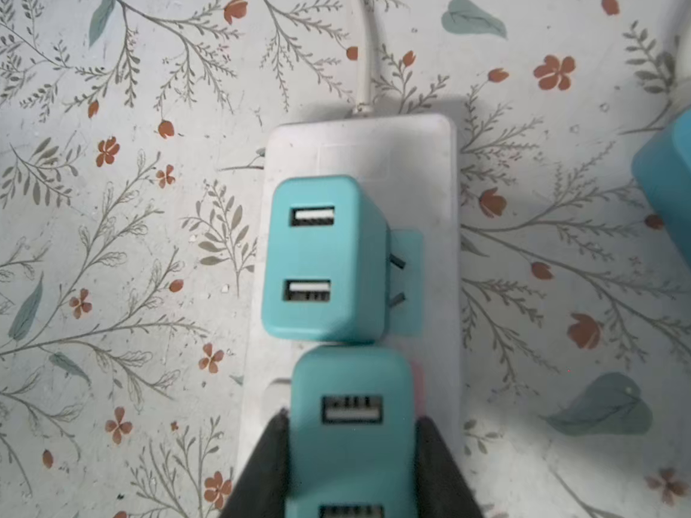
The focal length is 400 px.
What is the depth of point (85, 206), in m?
0.23
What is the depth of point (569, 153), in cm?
16.5
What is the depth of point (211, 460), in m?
0.17
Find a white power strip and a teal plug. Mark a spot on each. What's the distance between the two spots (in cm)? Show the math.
White power strip: at (396, 152), depth ~ 15.3 cm
Teal plug: at (352, 511), depth ~ 7.8 cm
Offset in the image plane ~ 7.7 cm
Depth offset = 15.3 - 7.8 = 7.5 cm
Distance = sqrt(offset in the image plane**2 + depth offset**2) = sqrt(7.7**2 + 7.5**2) = 10.7 cm
